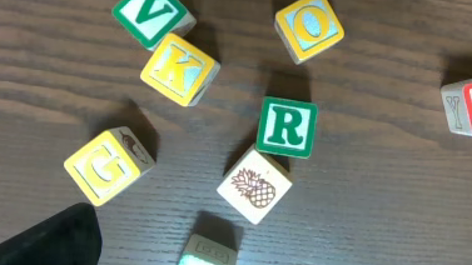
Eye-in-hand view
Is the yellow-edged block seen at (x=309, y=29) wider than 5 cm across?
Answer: no
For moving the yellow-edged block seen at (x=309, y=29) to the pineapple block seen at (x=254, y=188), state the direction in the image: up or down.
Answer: down
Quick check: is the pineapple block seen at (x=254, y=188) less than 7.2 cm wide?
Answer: yes
